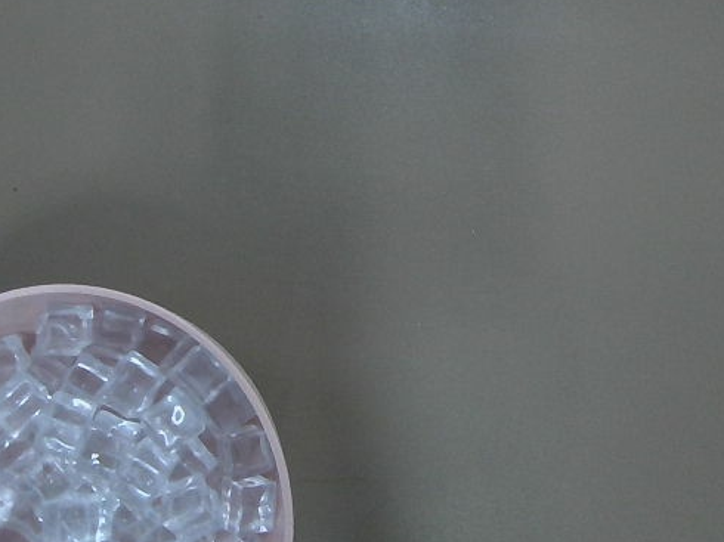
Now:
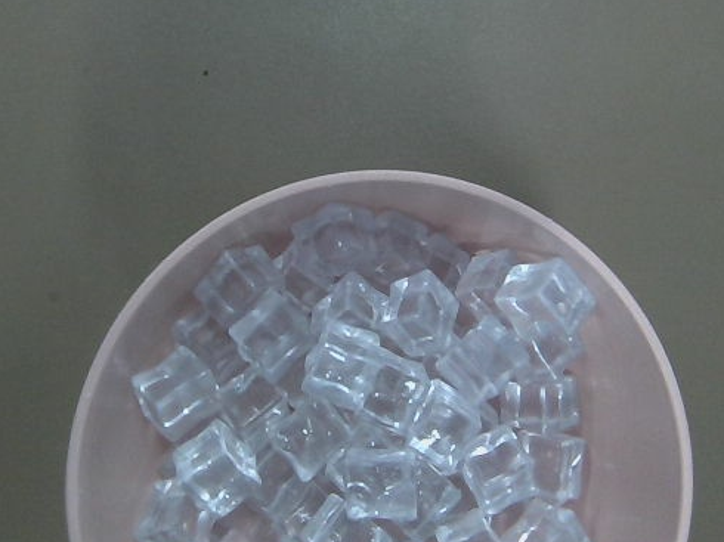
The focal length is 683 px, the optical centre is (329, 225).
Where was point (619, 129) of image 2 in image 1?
[347, 216]
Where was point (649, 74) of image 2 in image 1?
[371, 169]
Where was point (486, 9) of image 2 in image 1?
[232, 124]
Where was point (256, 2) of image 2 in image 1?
[50, 132]
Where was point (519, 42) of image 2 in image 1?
[260, 149]
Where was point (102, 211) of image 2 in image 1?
out of view
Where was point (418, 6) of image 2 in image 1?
[177, 126]
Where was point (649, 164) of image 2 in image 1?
[374, 245]
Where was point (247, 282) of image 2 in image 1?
out of view
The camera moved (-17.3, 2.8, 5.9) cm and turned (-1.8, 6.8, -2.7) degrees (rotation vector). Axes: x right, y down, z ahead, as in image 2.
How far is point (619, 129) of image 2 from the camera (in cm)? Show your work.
In image 1: (347, 216)
Lens distortion: small
With the camera's turn undone = (347, 216) rotated by (1.8, -6.8, 2.7) degrees = (267, 193)
Disparity in x = 267 - 619 = -352 px
Pixels from centre = 267 - 329 = -62 px
Depth = (focal length · move right - pixels from centre · move ahead) / disparity = (683 · (-17.3) - (-62) · 5.9) / (-352) = (-11815.9 - (-365.8)) / (-352) = -11450.1 / (-352) = 32.5 cm
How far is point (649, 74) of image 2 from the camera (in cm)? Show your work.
In image 1: (371, 169)
Lens distortion: small
With the camera's turn undone = (371, 169) rotated by (1.8, -6.8, 2.7) degrees = (293, 147)
Disparity in x = 293 - 649 = -356 px
Pixels from centre = 293 - 329 = -36 px
Depth = (focal length · move right - pixels from centre · move ahead) / disparity = (683 · (-17.3) - (-36) · 5.9) / (-356) = (-11815.9 - (-212.4)) / (-356) = -11603.5 / (-356) = 32.6 cm
